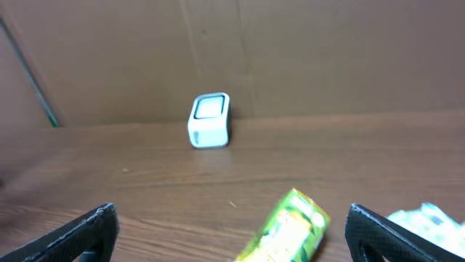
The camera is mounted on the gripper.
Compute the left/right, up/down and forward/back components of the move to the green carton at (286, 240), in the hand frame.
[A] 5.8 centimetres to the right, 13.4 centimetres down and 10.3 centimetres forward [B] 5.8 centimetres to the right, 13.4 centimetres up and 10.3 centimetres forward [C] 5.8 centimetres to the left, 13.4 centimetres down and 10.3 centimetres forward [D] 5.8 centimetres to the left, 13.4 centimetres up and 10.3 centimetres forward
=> A
